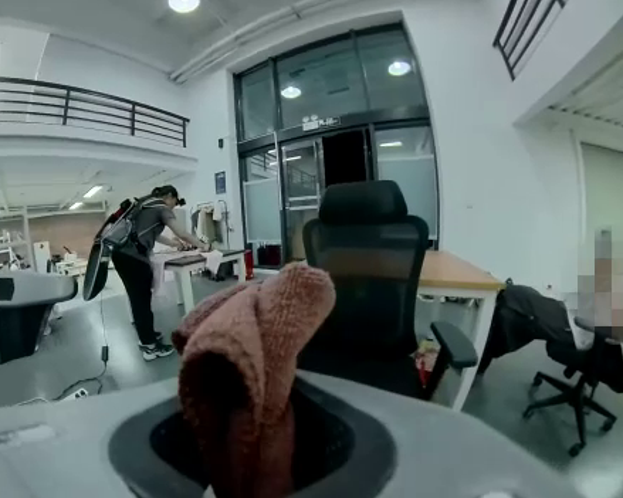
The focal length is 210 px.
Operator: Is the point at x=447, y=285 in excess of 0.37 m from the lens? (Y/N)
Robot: Y.
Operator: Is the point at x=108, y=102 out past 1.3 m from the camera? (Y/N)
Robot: Y.
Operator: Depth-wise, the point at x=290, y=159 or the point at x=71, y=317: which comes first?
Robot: The point at x=71, y=317.
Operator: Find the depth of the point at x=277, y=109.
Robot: 3.67 m.
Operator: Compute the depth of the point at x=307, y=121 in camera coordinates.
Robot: 3.44 m.
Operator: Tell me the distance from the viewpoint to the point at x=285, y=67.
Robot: 3.58 m.
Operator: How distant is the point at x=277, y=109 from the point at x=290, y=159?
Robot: 1.03 m.
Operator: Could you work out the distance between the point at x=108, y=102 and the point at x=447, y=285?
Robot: 4.95 m.
